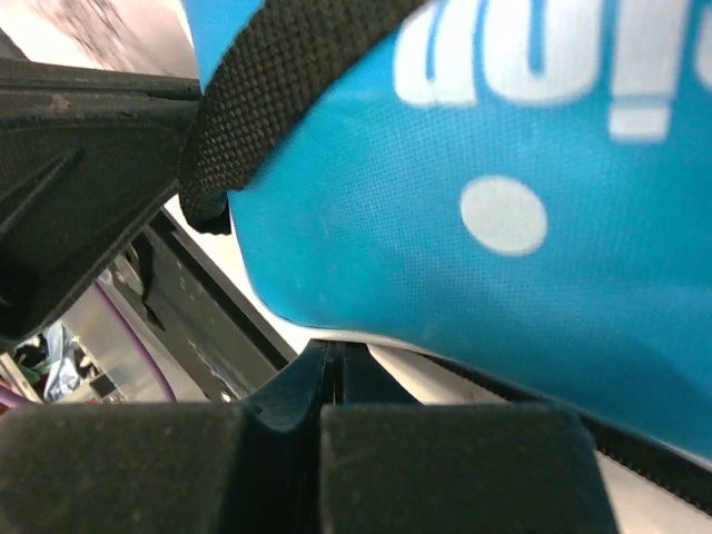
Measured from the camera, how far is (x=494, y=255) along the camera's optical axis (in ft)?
0.22

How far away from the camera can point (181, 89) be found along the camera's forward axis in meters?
0.10

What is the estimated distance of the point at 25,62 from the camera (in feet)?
0.29

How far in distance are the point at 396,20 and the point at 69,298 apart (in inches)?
4.13

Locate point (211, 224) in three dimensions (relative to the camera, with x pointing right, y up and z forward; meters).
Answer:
(-0.042, 0.013, 0.124)

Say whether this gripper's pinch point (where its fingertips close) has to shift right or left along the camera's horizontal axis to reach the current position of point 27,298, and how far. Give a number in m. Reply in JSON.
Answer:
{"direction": "left", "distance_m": 0.080}

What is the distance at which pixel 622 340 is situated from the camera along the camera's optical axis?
6.3 cm

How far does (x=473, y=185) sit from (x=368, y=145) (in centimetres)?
1.8

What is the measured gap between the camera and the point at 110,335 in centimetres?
44.9

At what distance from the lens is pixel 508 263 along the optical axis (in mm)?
67

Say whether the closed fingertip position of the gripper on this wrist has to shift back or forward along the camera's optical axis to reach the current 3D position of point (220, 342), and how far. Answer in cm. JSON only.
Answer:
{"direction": "forward", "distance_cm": 10.0}

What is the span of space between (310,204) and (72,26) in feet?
0.55

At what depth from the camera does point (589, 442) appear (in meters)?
0.03

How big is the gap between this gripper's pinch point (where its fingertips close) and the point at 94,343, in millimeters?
522

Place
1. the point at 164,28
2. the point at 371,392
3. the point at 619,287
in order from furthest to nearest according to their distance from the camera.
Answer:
the point at 164,28
the point at 371,392
the point at 619,287

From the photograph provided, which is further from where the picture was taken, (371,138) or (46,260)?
(46,260)

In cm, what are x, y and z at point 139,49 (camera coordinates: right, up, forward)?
(-7.7, 7.8, 15.2)

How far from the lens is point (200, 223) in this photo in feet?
0.39

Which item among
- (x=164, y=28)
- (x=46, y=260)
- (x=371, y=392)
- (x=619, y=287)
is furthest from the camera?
(x=164, y=28)

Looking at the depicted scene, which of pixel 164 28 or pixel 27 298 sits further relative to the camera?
pixel 164 28

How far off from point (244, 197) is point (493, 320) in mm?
58

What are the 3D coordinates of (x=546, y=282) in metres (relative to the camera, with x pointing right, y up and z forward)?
(0.028, -0.002, 0.065)

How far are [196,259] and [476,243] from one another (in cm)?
19.5

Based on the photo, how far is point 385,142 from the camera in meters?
0.07

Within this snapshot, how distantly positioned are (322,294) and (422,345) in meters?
0.03

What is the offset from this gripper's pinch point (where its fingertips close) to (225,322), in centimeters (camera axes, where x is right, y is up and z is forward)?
(-6.5, -0.8, 8.2)
